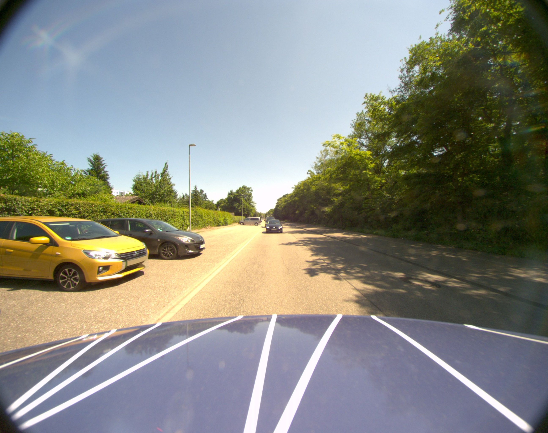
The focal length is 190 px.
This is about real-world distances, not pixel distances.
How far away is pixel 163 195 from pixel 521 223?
77.8 feet

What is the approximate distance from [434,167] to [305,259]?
31.3 feet

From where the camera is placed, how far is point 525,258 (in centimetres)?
696

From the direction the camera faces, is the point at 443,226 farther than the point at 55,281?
Yes

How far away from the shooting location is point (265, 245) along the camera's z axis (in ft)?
38.2

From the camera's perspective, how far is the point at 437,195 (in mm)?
10766

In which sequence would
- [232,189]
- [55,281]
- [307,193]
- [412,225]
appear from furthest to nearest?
[232,189] → [307,193] → [412,225] → [55,281]

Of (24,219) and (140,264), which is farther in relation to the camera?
(24,219)

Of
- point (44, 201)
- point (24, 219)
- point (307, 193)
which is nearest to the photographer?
point (24, 219)

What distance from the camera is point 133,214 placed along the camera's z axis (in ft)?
39.8

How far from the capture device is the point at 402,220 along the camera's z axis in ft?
52.4

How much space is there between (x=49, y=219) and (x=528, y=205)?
2103 centimetres

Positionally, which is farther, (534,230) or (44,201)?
(44,201)

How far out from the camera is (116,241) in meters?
5.30

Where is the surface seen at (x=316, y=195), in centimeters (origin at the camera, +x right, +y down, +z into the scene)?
(764, -438, 3565)

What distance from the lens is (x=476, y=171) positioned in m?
10.6

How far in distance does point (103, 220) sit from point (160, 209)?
5.29m

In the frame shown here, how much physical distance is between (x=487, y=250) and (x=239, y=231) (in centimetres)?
2027

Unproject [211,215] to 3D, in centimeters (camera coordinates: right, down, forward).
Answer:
(-890, -39, 2692)

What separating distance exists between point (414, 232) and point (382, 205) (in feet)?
20.4

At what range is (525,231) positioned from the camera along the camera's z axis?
795 centimetres

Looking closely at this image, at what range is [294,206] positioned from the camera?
65.8 m

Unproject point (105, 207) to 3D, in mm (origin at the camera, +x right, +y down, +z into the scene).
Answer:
(-8944, -594, 10150)
